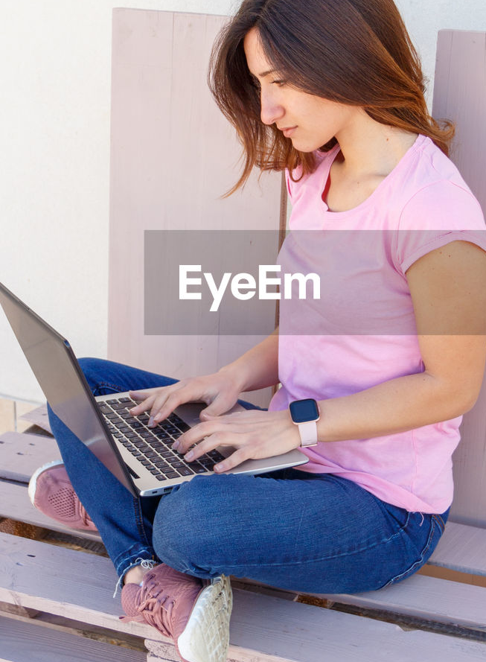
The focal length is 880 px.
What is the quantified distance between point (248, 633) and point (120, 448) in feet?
1.28

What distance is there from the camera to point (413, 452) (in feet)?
5.14

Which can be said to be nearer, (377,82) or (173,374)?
(377,82)

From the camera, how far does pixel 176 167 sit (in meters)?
2.05

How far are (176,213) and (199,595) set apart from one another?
963 millimetres

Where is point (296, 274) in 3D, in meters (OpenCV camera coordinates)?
(0.10, -0.11, 1.68)

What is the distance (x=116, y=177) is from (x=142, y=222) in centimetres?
13

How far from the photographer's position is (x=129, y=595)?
1460mm

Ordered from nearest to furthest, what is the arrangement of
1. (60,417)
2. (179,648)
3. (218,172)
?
(179,648), (60,417), (218,172)

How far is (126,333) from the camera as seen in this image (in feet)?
7.27

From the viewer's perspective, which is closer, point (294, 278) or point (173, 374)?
point (294, 278)

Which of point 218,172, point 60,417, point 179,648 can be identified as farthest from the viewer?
point 218,172

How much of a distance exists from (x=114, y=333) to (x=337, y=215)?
85cm

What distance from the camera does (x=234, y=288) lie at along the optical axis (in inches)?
82.2

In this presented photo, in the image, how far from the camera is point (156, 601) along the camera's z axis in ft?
4.64

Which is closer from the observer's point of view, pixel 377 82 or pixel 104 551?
pixel 377 82

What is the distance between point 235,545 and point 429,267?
0.54 m

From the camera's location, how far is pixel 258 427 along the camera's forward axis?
1532mm

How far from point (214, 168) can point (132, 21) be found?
393 millimetres

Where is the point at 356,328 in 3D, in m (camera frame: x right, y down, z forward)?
(0.20, 0.00, 1.56)

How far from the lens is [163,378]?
198 centimetres

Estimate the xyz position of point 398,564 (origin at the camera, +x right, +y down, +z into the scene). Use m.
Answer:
(0.27, 0.41, 1.55)

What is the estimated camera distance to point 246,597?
1.60 meters
